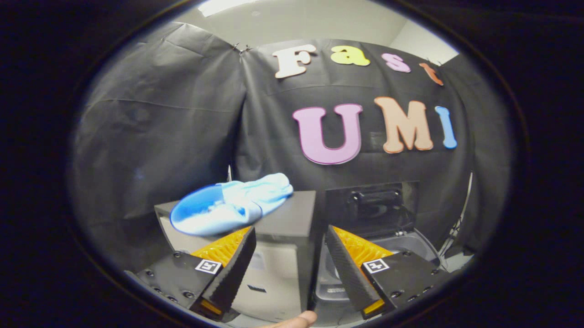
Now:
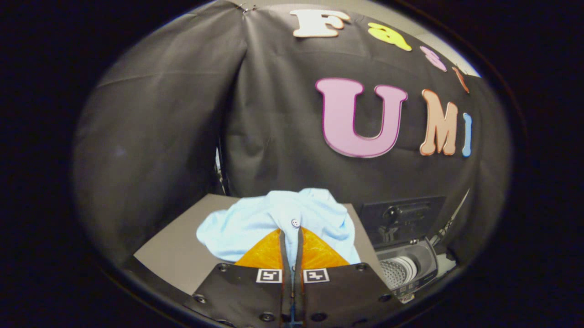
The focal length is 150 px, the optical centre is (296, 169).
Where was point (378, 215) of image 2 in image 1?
[342, 199]
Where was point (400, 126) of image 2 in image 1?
[361, 134]
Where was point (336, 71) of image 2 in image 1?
[306, 101]
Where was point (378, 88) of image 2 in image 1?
[336, 108]
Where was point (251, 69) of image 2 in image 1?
[250, 108]
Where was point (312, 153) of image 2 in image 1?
[296, 164]
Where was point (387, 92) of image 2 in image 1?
[344, 109]
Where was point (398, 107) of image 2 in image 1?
[355, 118]
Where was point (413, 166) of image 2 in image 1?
[384, 165]
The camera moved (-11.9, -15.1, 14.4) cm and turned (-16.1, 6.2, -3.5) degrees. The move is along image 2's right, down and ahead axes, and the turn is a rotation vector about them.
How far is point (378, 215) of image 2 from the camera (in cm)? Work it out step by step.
In image 1: (342, 199)
Lens distortion: too large to triangulate
Estimated depth ≈ 33.1 cm
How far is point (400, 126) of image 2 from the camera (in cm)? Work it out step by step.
In image 1: (361, 134)
Lens distortion: too large to triangulate
Estimated depth ≈ 41.1 cm
